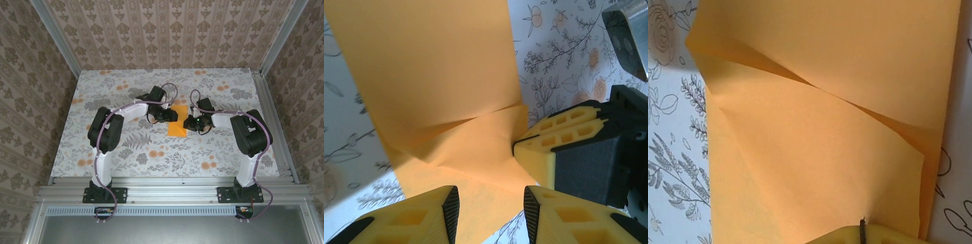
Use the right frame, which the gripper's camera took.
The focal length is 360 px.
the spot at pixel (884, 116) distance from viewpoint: 0.081 m
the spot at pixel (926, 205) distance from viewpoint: 0.078 m
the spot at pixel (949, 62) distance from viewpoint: 0.067 m
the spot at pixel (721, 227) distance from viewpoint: 0.156 m
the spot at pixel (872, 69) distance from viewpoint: 0.080 m
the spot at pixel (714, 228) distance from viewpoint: 0.161 m
